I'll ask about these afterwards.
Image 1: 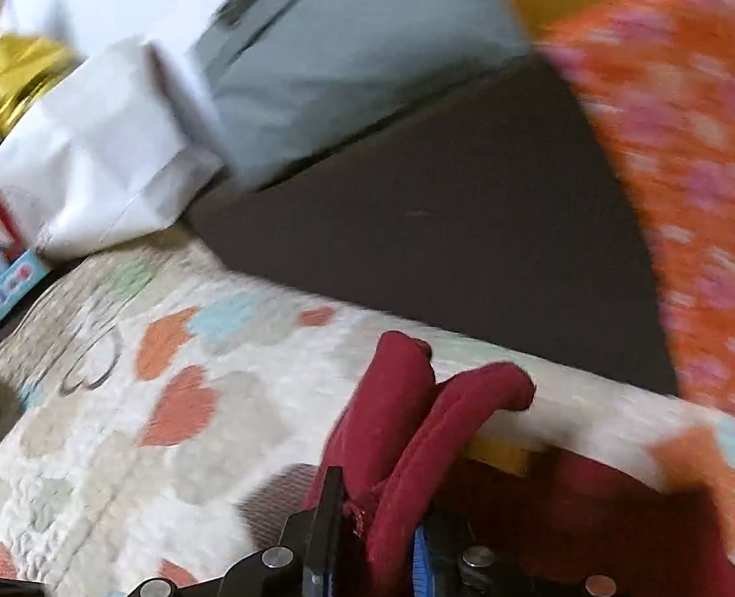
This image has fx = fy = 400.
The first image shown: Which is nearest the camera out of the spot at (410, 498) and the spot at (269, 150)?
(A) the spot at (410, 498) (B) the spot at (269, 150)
(A) the spot at (410, 498)
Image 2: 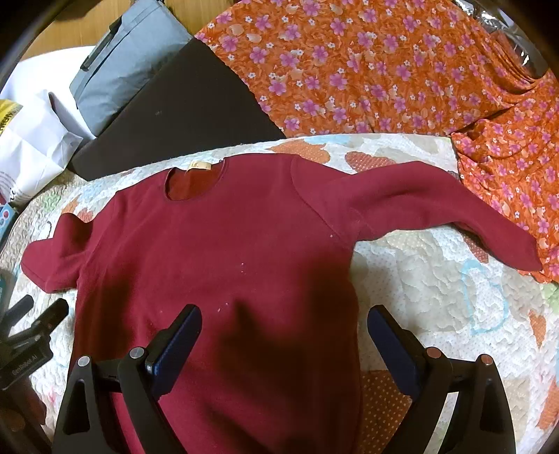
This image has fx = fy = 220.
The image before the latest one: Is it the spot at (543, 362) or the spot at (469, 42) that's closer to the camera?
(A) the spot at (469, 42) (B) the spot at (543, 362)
(A) the spot at (469, 42)
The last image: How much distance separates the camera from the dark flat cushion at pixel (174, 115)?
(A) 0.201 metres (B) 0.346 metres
(B) 0.346 metres
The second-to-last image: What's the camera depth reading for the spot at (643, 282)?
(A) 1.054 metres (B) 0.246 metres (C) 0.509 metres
(B) 0.246 metres
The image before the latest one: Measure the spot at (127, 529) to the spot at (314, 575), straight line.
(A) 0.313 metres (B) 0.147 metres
(A) 0.313 metres
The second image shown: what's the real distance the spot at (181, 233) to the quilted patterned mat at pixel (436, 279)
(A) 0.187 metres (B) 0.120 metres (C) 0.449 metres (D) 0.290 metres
(D) 0.290 metres
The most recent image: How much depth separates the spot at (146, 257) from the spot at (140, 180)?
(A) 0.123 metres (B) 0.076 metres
(A) 0.123 metres
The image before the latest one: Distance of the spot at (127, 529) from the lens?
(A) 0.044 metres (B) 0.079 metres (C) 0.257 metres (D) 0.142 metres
(C) 0.257 metres
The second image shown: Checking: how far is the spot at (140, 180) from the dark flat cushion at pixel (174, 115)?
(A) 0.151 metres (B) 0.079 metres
(A) 0.151 metres
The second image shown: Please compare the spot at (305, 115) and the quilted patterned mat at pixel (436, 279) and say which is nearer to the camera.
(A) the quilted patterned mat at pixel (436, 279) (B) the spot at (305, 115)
(A) the quilted patterned mat at pixel (436, 279)
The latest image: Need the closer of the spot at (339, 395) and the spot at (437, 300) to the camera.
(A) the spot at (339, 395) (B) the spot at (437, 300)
(A) the spot at (339, 395)
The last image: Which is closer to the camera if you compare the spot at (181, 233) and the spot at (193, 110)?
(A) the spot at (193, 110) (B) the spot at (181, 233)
(B) the spot at (181, 233)
